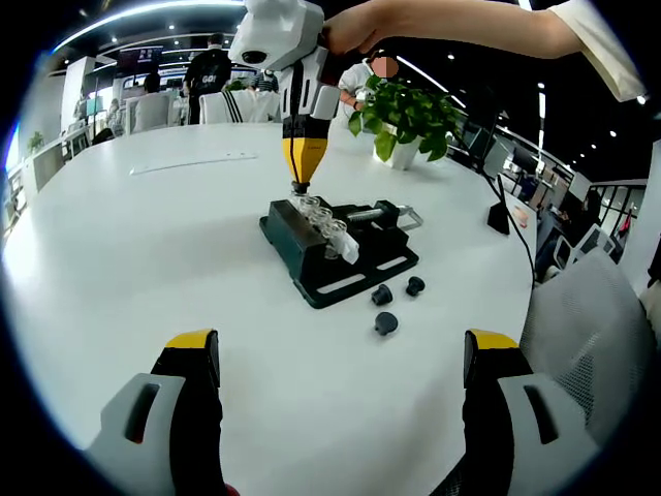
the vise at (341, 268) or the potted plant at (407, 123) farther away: The potted plant.
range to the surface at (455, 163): 141.6 centimetres.
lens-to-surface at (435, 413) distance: 11.2 centimetres.
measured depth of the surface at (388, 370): 14.2 centimetres.
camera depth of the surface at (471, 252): 32.8 centimetres.
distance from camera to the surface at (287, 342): 14.5 centimetres.
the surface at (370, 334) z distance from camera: 16.8 centimetres.
